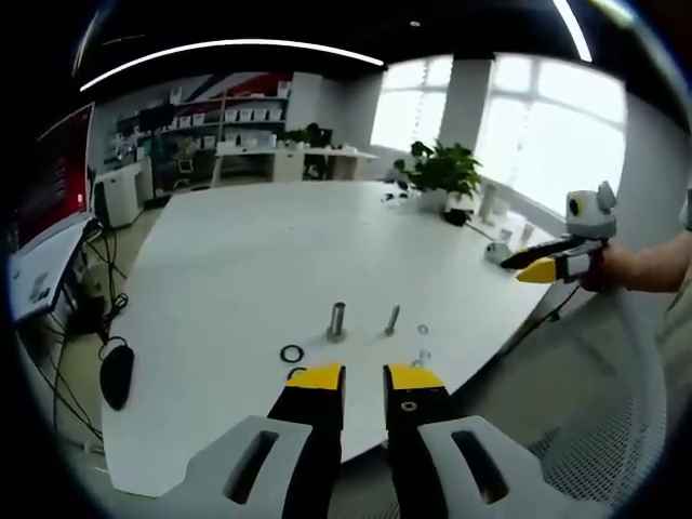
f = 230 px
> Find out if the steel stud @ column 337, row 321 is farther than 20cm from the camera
yep
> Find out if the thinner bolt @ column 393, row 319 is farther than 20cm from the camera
yep
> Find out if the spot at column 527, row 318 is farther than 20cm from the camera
yep
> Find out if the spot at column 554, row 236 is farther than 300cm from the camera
nope
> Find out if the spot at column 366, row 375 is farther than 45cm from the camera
nope
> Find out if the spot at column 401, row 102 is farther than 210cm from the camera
yep
